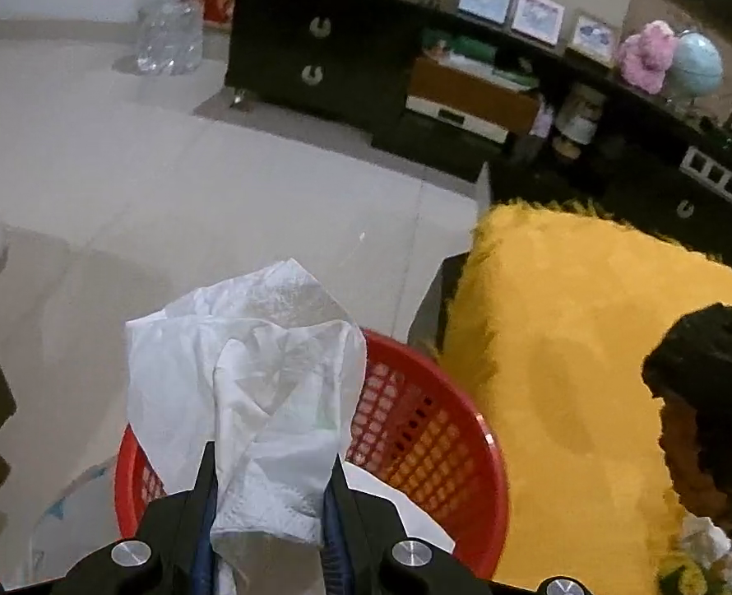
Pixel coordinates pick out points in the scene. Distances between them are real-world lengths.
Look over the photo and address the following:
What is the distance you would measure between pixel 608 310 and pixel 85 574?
1.563ft

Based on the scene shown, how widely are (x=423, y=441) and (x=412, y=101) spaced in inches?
47.37

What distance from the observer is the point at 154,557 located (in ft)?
0.222

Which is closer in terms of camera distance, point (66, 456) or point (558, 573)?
point (558, 573)

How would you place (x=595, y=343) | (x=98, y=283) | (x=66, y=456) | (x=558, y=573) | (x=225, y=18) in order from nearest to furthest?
(x=558, y=573)
(x=595, y=343)
(x=66, y=456)
(x=98, y=283)
(x=225, y=18)

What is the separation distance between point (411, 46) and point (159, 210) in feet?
2.502

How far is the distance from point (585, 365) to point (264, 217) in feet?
2.670

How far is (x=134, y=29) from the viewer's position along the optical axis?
1671 millimetres

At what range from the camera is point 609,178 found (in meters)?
1.280

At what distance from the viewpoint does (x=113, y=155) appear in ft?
3.660

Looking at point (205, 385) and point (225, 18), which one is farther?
point (225, 18)

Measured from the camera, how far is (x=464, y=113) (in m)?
1.334

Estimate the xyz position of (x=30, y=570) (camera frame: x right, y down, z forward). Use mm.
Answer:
(-255, 216, 292)

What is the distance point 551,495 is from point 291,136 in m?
1.232

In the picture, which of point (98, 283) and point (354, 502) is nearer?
point (354, 502)

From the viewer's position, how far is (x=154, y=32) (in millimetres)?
1435

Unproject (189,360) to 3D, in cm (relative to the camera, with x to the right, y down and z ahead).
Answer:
(-4.6, 1.6, 12.6)

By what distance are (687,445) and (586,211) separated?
0.502 m

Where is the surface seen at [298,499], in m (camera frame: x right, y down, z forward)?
(-0.013, 0.041, 0.096)

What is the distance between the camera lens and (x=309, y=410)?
4.38 inches

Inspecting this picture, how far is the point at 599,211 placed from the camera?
0.599 metres

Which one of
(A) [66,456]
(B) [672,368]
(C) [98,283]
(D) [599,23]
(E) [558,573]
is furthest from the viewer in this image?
(D) [599,23]

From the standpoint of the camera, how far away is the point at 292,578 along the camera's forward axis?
0.328 feet
